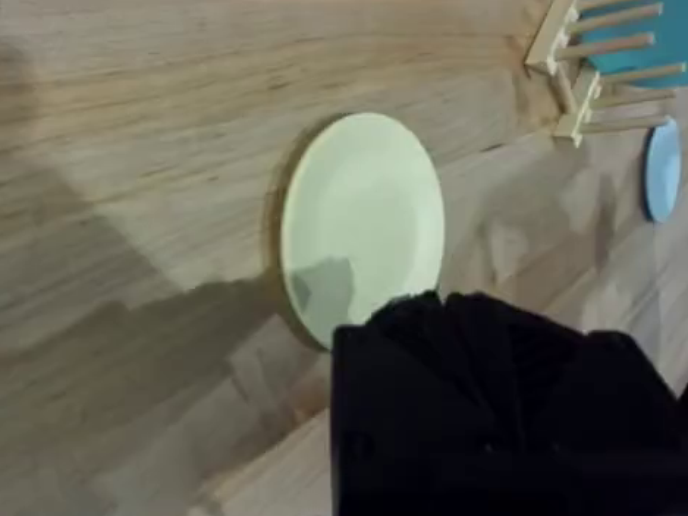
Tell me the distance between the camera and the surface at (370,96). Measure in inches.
10.1

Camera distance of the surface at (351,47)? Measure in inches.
9.7

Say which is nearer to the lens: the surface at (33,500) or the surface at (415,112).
surface at (33,500)

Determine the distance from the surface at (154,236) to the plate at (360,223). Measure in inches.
4.1

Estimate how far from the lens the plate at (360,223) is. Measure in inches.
10.1

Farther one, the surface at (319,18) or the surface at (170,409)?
surface at (319,18)

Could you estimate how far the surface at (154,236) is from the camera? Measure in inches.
7.2

